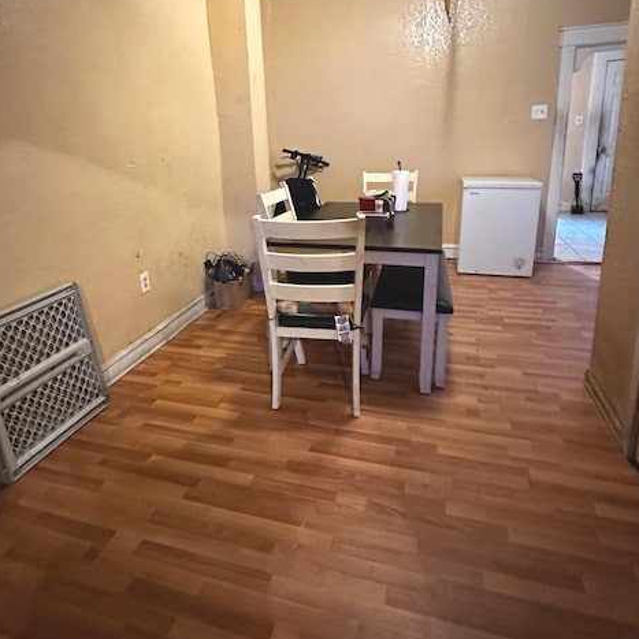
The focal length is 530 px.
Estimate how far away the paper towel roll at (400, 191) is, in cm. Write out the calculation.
Endpoints: (402, 169), (399, 212)
Real size ~ 25.2 cm
Apparent size = sqrt((402 - 399)**2 + (212 - 169)**2) = 43 px
Depth = focal length * real size / apparent size = 530 * 25.2 / 43 = 310.6 cm
